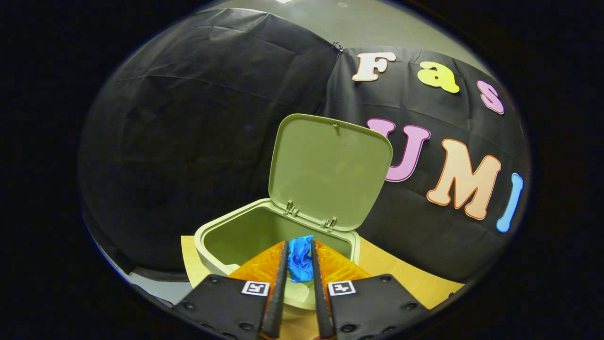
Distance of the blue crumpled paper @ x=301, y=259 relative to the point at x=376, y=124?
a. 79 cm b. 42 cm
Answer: a.
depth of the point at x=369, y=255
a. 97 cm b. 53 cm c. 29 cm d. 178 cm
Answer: b.
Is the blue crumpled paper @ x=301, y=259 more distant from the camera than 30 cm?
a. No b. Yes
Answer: a.
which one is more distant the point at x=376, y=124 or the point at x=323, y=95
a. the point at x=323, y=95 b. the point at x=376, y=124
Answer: a.
